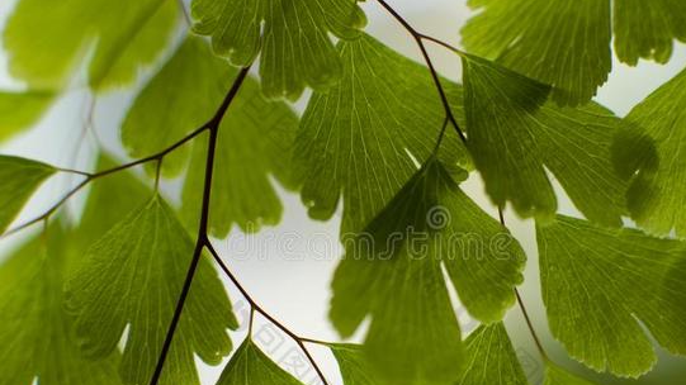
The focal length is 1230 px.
Q1. If you measured straight from the wedge-shaped leaflet at <417, 277> to the point at <36, 281> with a ruler, what would you get? Answer in a sentence.
A1. Between the wedge-shaped leaflet at <417, 277> and the point at <36, 281>, the distance is 0.044 m.

Q2. So how far away from us is the wedge-shaped leaflet at <417, 277> in this picture? Answer in a sentence.
A2. The wedge-shaped leaflet at <417, 277> has a depth from the camera of 0.089 m.

Q3. Depth of the point at <452, 352> from the viewer? Answer in a sentence.
A3. From the look of it, the point at <452, 352> is 0.088 m from the camera.

Q4. Tell me the distance between the camera and the point at <36, 281>. Answer in a sentence.
A4. The point at <36, 281> sits 0.116 m from the camera.

